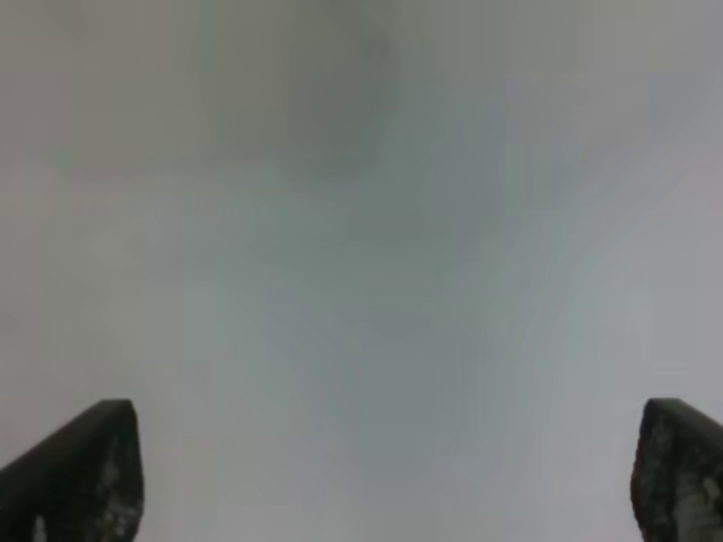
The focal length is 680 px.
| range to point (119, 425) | 4 in. |
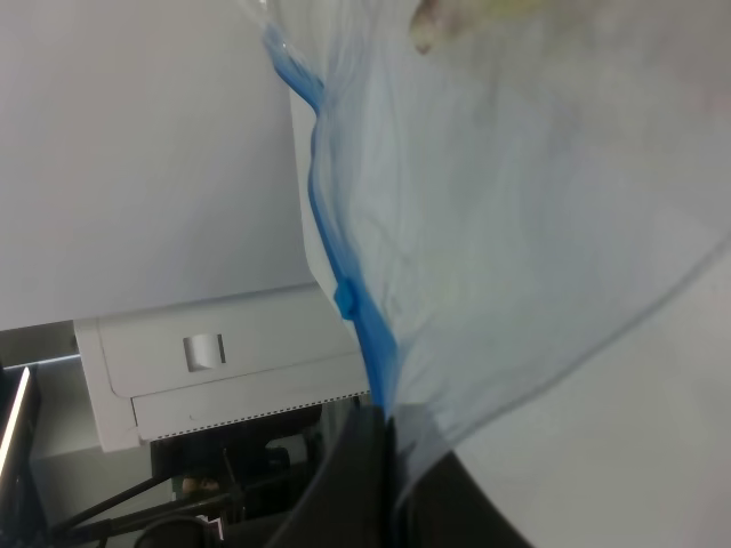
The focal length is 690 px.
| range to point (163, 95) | 27 in. |
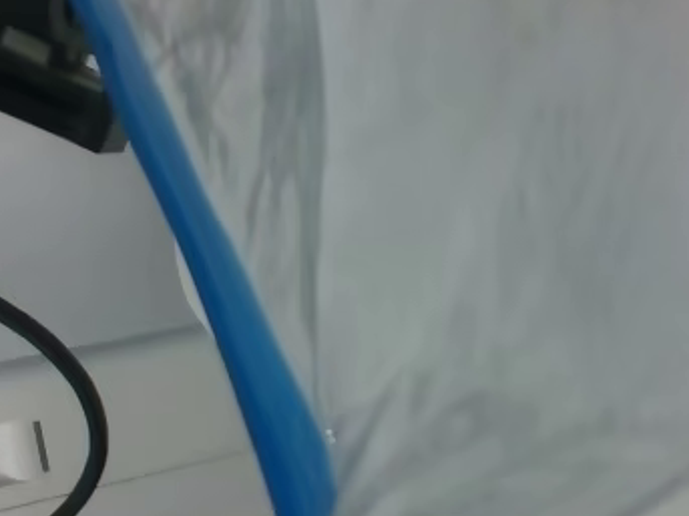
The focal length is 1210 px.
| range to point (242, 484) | 50 in. |
